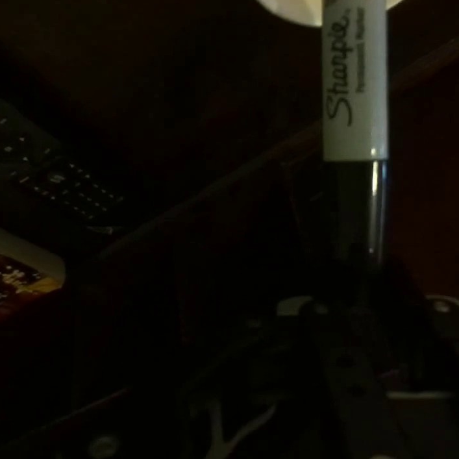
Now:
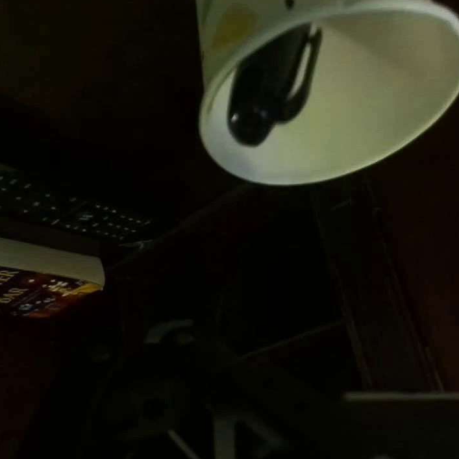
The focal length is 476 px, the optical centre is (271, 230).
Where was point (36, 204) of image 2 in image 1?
[7, 149]
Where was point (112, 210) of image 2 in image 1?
[86, 174]
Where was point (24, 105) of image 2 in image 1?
[15, 29]
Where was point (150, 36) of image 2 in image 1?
out of view
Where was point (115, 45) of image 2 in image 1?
out of view
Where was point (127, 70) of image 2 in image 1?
[122, 4]
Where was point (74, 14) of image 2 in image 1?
out of view
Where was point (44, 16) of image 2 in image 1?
out of view
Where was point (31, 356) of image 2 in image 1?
out of view
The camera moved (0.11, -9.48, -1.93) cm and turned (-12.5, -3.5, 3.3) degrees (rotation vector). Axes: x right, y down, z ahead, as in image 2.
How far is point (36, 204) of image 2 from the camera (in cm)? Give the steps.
Match in image 1: (7, 149)
Lens distortion: small
Without the rotation = (7, 149) rotated by (12.5, 3.5, -3.3) degrees = (22, 56)
Shift in y = 56 - 204 = -148 px
Pixels from centre = 56 - 230 = -174 px
Depth = (focal length * move down - pixels from centre * move ahead) / shift = (476 * (-9.48) - (-174) * (-1.93)) / (-148) = (-4512.48 - 335.82) / (-148) = -4848.3 / (-148) = 32.8 cm
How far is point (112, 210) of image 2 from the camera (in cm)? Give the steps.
Match in image 1: (86, 174)
Lens distortion: small
Without the rotation = (86, 174) rotated by (12.5, 3.5, -3.3) degrees = (105, 77)
Shift in y = 77 - 210 = -133 px
Pixels from centre = 77 - 230 = -153 px
Depth = (focal length * move down - pixels from centre * move ahead) / shift = (476 * (-9.48) - (-153) * (-1.93)) / (-133) = (-4512.48 - 295.29) / (-133) = -4807.77 / (-133) = 36.1 cm
